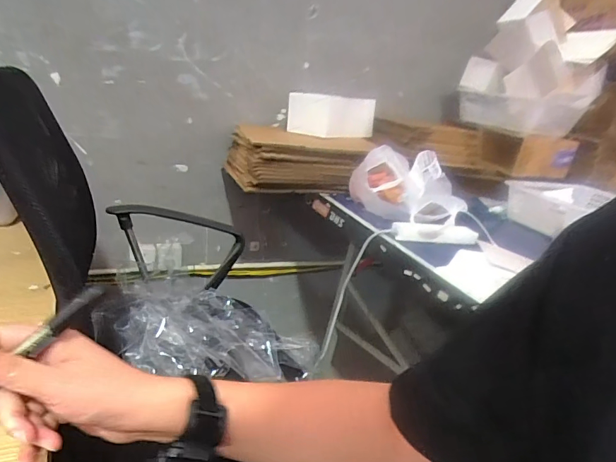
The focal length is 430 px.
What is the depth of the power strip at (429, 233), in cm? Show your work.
Edges: (391, 230), (478, 236)
Real span ≈ 19.8 cm
Span in pixels = √((478 − 391)² + (236 − 230)²) = 87 px
Depth = focal length × real span ÷ span in pixels = 430 × 19.8 ÷ 87 = 97.9 cm
